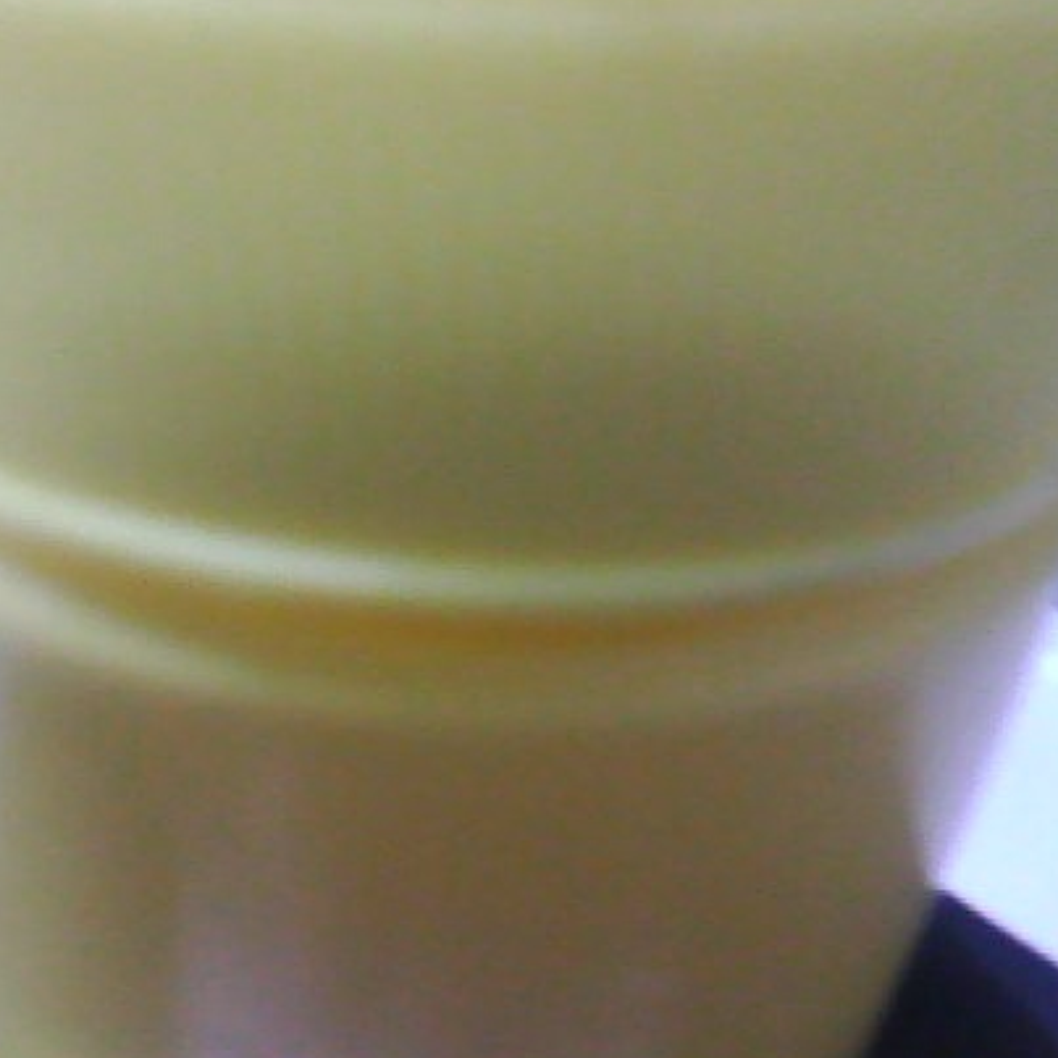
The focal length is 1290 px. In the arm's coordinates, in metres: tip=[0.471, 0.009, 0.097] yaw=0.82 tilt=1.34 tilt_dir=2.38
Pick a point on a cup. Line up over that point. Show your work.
Cup: at (447, 450)
Going straight down, the gripper lands at: (382, 912)
Error right in the picture ≈ 0.007 m
Error up in the picture ≈ 0.048 m
Picture right, in the arm's axes = (cos(yaw), sin(yaw)) = (cos(0.82), sin(0.82)) = (0.682, 0.731)
Picture up, in the arm's axes = (-sin(yaw), cos(yaw)) = (-0.731, 0.682)
Move = error right × picture right + error up × picture up = 0.007 × (0.682, 0.731) + 0.048 × (-0.731, 0.682) = (-0.030, 0.038) m
New position = tip + move = (0.471, 0.009) + (-0.030, 0.038) = (0.441, 0.047) m
Distance to move = √((-0.030)² + 0.038²) = 0.048 m
Lined up to begin with (within 0.02 m)? 0.048 ≥ 0.02, so no
